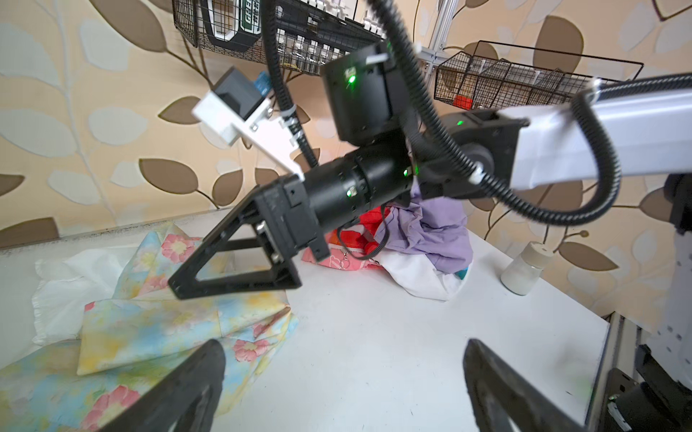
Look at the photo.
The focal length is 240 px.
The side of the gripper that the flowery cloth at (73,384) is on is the left.
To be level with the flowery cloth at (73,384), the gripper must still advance 86 millimeters.
